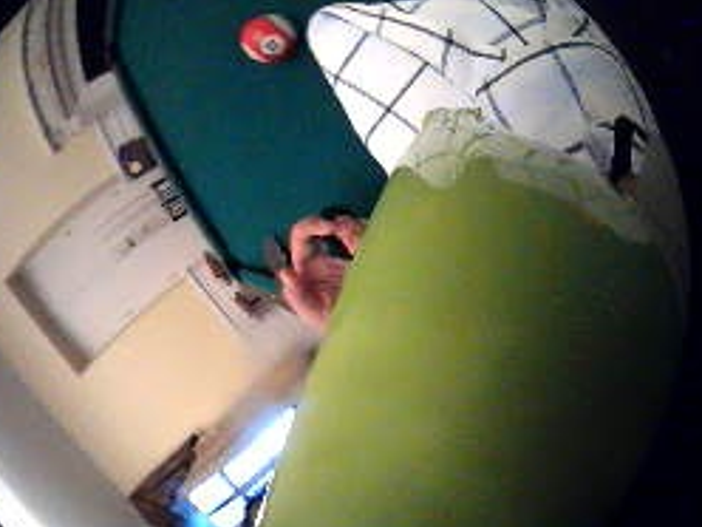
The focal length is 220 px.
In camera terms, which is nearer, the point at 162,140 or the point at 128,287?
the point at 162,140

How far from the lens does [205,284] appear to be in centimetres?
223.2

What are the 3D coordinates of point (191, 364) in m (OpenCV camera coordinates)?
(-1.796, 1.156, 1.921)

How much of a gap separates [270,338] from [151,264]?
1746 millimetres

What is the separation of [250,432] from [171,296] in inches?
72.63

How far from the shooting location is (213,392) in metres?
1.953

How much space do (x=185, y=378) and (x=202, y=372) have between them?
0.721 feet

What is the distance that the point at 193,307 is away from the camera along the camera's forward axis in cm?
211.9

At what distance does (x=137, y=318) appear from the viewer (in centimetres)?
171.8

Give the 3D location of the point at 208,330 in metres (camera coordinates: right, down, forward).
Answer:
(-1.647, 0.776, 2.136)

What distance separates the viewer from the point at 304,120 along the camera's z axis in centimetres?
24.0

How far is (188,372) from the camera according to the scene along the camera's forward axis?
1.872 m

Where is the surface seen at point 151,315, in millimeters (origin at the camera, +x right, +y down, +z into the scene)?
(-2270, 587, 1821)

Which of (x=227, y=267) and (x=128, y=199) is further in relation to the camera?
(x=128, y=199)

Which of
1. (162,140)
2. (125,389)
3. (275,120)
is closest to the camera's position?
(275,120)

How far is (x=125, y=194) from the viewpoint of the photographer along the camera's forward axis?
5.780 ft

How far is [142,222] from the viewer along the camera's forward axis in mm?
1898

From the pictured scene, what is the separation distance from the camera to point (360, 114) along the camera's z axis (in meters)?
0.178

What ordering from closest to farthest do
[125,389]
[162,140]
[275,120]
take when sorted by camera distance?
[275,120] → [162,140] → [125,389]

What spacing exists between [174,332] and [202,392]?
0.781 metres

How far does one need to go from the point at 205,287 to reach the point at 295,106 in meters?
2.632

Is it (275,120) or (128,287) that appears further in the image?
(128,287)

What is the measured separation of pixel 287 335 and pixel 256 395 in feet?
2.740
